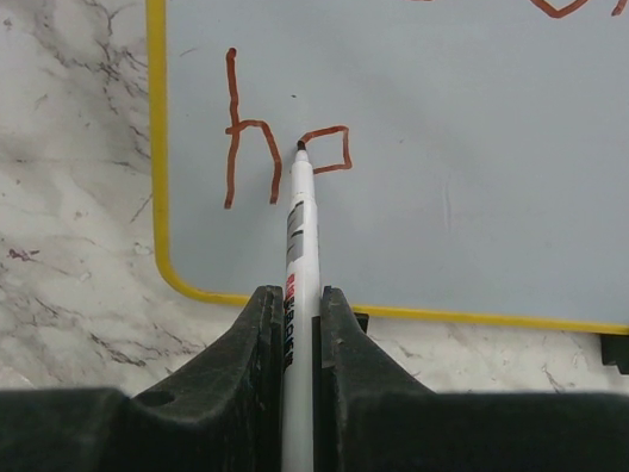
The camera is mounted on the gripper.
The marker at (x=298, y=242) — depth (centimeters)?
The depth is 15.5 cm.
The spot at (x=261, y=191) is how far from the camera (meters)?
It's 0.209 m away.
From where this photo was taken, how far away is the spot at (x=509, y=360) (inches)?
Depth: 11.1 in.
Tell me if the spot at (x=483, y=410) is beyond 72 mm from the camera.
Nope
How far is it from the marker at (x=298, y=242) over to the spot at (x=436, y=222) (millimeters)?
Roughly 88 mm.
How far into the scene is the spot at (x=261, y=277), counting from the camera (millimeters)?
About 237 mm.
